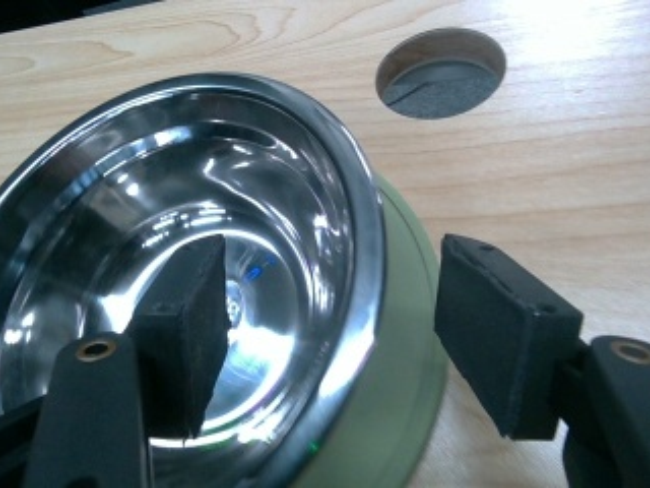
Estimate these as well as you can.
Need the closer of the point at x=84, y=281 and the point at x=267, y=72 to the camera. Answer: the point at x=84, y=281
Estimate how far from the lens the steel bowl near x=169, y=204 is. [inches] Answer: 6.3in
I'd like the distance from the camera to the point at x=240, y=212. [inches] Answer: 6.1in
farther from camera: the point at x=378, y=163 or the point at x=464, y=389? Answer: the point at x=378, y=163
